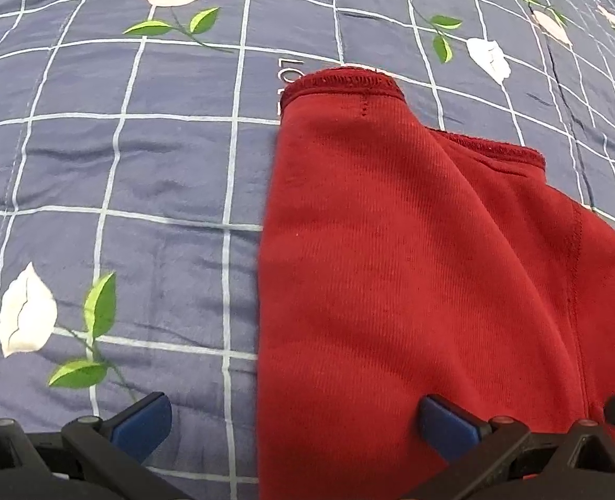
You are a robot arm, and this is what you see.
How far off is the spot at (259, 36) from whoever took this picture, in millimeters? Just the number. 252
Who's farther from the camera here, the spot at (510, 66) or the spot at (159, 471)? spot at (510, 66)
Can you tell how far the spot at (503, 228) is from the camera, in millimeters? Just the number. 207
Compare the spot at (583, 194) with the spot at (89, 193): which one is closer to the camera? spot at (89, 193)
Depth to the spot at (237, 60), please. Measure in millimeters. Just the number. 242
